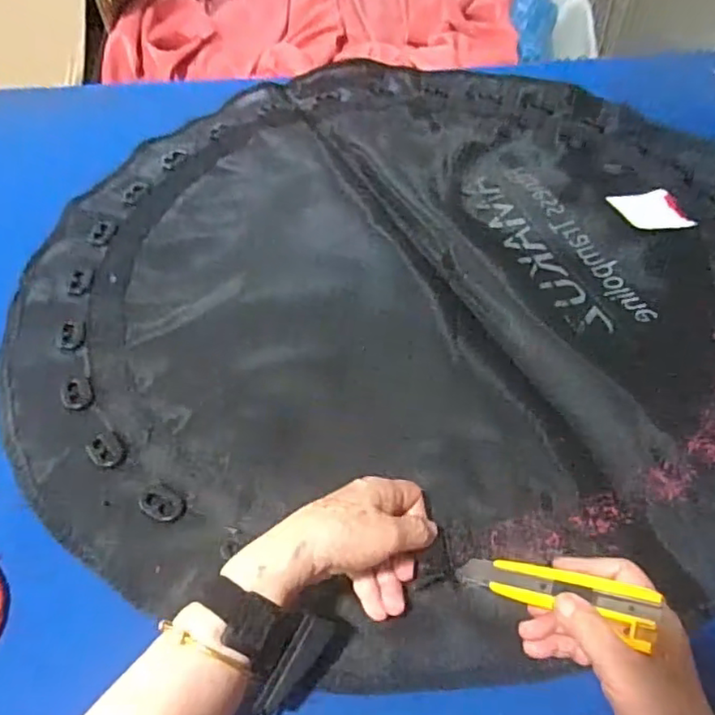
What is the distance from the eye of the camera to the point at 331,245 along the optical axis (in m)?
0.764

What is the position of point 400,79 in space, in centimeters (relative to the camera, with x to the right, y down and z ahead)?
(7.8, -43.0, 102.8)

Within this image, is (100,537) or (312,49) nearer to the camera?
(100,537)

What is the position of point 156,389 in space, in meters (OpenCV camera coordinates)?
(-0.190, 0.036, 0.625)

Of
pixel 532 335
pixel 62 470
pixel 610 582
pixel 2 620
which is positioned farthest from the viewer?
pixel 532 335

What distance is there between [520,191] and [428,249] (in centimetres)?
15.6

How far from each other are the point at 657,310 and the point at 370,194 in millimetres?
388

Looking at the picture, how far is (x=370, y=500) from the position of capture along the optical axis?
42.8 cm

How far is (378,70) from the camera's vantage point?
1054 millimetres

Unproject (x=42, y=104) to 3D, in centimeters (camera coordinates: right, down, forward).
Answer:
(-52.7, -42.1, 120.1)

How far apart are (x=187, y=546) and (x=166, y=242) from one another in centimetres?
40.0

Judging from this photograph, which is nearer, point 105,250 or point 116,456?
point 116,456

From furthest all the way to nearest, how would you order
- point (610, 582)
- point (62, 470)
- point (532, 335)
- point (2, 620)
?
point (532, 335) → point (62, 470) → point (2, 620) → point (610, 582)

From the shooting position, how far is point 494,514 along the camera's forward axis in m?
0.493

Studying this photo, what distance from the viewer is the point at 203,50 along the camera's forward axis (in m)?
1.584

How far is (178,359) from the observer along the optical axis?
65.2 cm

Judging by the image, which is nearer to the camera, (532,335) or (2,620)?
(2,620)

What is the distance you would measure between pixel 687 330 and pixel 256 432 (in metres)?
0.457

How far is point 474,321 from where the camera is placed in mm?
663

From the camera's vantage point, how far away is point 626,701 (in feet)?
1.116

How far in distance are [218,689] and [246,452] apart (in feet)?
0.765

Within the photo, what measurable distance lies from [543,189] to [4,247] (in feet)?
3.003

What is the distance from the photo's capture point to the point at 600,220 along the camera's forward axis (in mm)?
741
